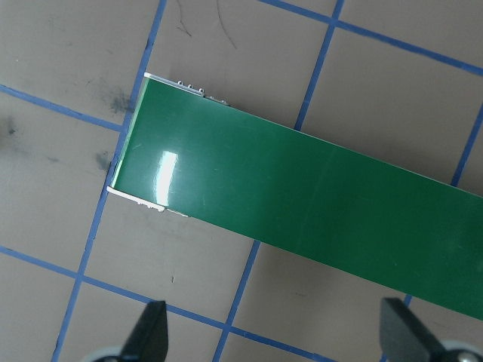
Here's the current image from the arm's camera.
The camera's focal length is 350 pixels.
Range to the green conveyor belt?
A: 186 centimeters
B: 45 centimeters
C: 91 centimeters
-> B
